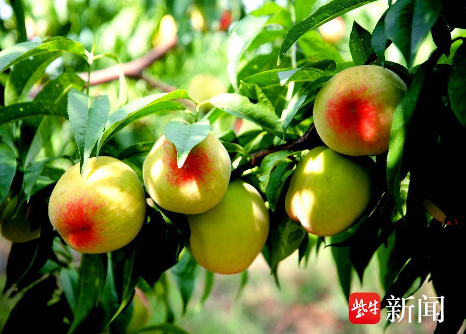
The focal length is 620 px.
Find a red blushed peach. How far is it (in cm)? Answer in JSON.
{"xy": [98, 206], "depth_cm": 46.0}
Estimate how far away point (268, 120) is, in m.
0.504
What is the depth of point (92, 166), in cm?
47.2
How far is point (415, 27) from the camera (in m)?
0.393
